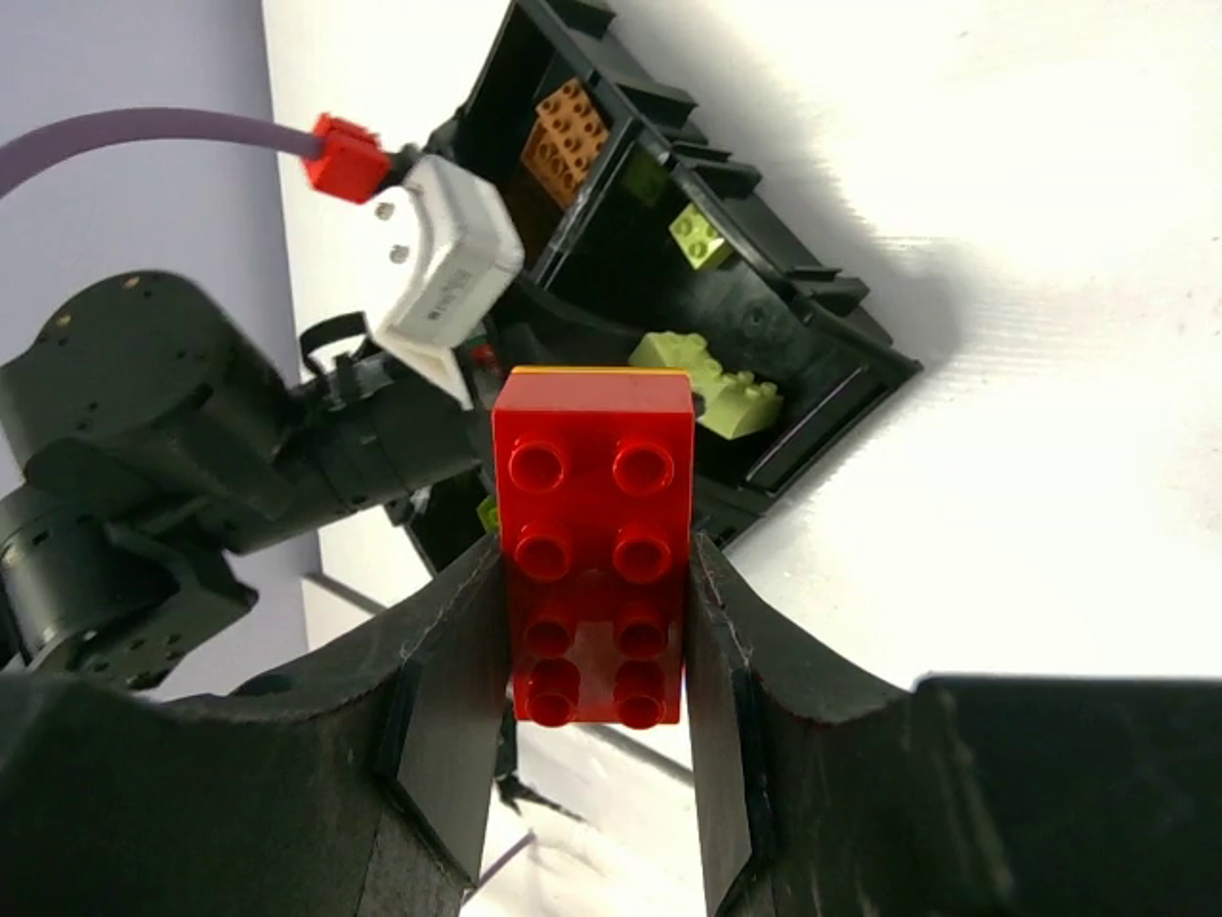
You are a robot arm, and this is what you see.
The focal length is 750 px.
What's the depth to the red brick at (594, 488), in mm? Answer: 127
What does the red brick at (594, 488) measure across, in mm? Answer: 33
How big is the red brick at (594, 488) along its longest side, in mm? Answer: 69
